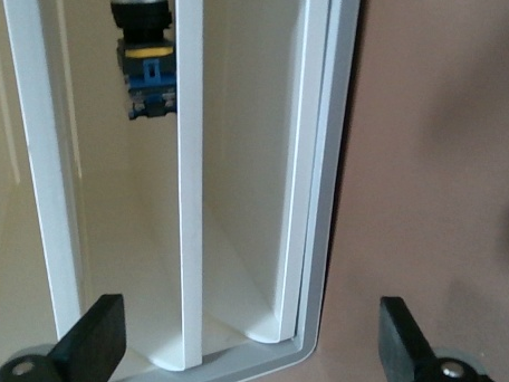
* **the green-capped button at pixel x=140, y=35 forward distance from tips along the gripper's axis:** 6.8 cm
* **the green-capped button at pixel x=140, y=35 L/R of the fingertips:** left
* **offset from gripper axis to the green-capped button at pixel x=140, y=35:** left 6.1 cm; up 11.9 cm
